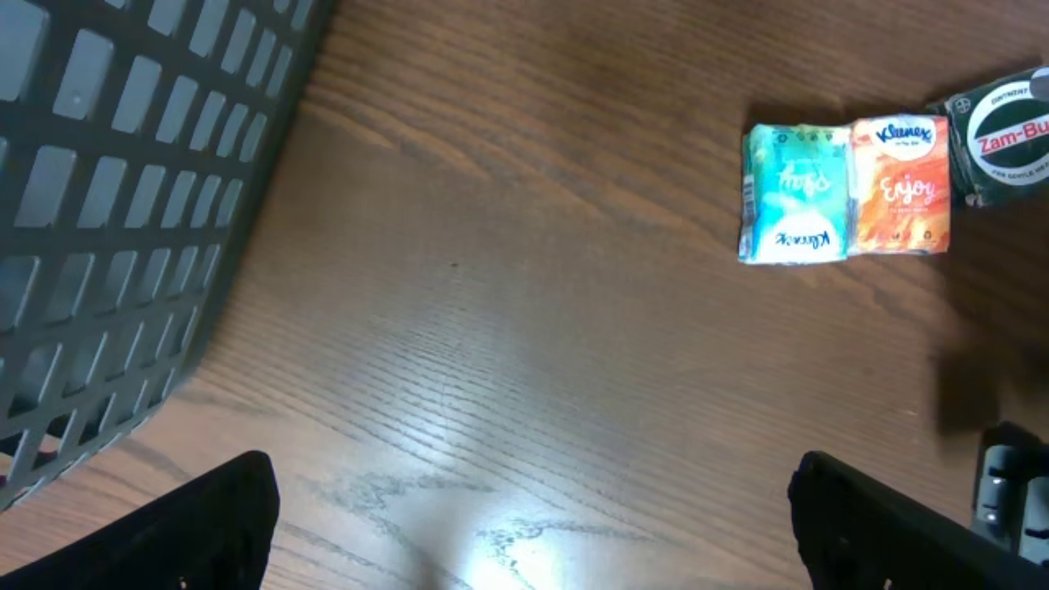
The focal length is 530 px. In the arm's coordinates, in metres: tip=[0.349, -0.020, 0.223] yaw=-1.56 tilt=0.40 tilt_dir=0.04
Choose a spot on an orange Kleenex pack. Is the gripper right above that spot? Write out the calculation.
Orange Kleenex pack: at (902, 158)
Going straight down, the gripper lands at: (531, 329)
Error right in the picture ≈ 0.196 m
Error up in the picture ≈ 0.099 m
Picture right, in the arm's axes = (cos(yaw), sin(yaw)) = (cos(-1.56), sin(-1.56)) = (0.011, -1.000)
Picture up, in the arm's axes = (-sin(yaw), cos(yaw)) = (1.000, 0.011)
Move = error right × picture right + error up × picture up = 0.196 × (0.011, -1.000) + 0.099 × (1.000, 0.011) = (0.101, -0.195) m
Target = tip + move = (0.349, -0.020) + (0.101, -0.195) = (0.450, -0.215) m
Distance to move = √(0.101² + (-0.195)²) = 0.220 m
Lined up (within 0.02 m)? 0.220 ≥ 0.02, so no
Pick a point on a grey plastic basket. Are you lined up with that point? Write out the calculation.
Grey plastic basket: at (151, 84)
Going straight down, the gripper lands at: (531, 329)
Error right in the picture ≈ -0.132 m
Error up in the picture ≈ 0.100 m
Picture right, in the arm's axes = (cos(yaw), sin(yaw)) = (cos(-1.56), sin(-1.56)) = (0.011, -1.000)
Picture up, in the arm's axes = (-sin(yaw), cos(yaw)) = (1.000, 0.011)
Move = error right × picture right + error up × picture up = -0.132 × (0.011, -1.000) + 0.100 × (1.000, 0.011) = (0.099, 0.133) m
Target = tip + move = (0.349, -0.020) + (0.099, 0.133) = (0.448, 0.113) m
Distance to move = √(0.099² + 0.133²) = 0.166 m
Lined up (within 0.02 m)? 0.166 ≥ 0.02, so no
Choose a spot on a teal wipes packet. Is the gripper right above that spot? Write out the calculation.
Teal wipes packet: at (795, 156)
Going straight down, the gripper lands at: (531, 329)
Error right in the picture ≈ 0.140 m
Error up in the picture ≈ 0.099 m
Picture right, in the arm's axes = (cos(yaw), sin(yaw)) = (cos(-1.56), sin(-1.56)) = (0.011, -1.000)
Picture up, in the arm's axes = (-sin(yaw), cos(yaw)) = (1.000, 0.011)
Move = error right × picture right + error up × picture up = 0.140 × (0.011, -1.000) + 0.099 × (1.000, 0.011) = (0.101, -0.139) m
Target = tip + move = (0.349, -0.020) + (0.101, -0.139) = (0.450, -0.159) m
Distance to move = √(0.101² + (-0.139)²) = 0.172 m
Lined up (within 0.02 m)? 0.172 ≥ 0.02, so no
